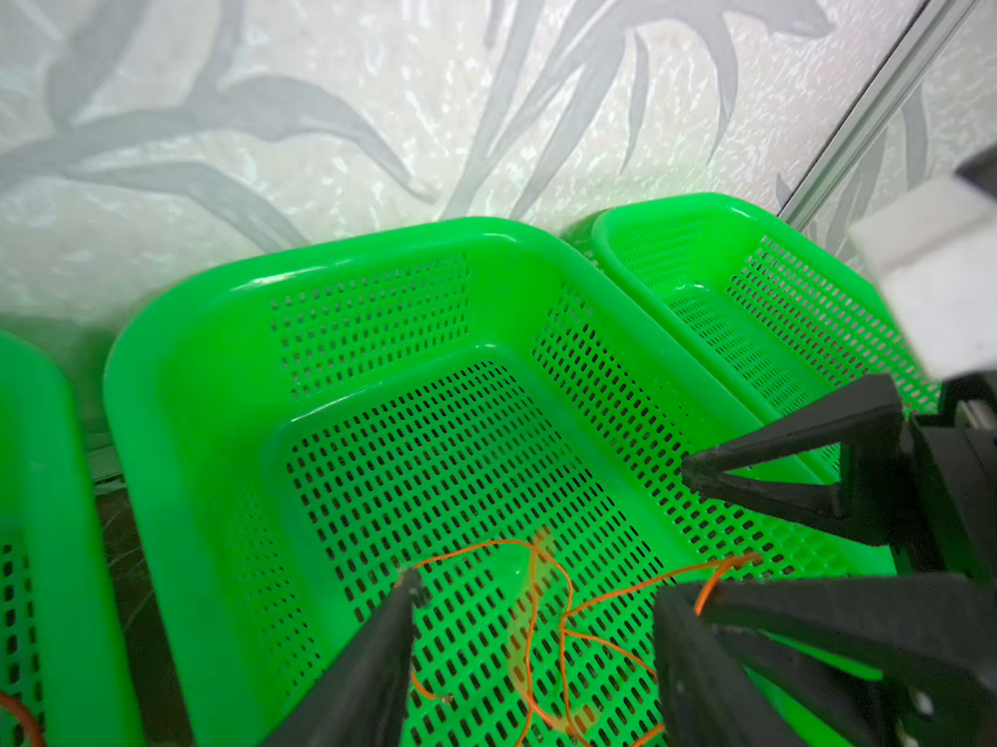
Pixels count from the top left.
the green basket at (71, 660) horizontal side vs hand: left
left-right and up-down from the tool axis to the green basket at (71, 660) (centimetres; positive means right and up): (-12.7, -3.1)
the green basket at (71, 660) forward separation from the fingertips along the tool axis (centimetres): 1.0
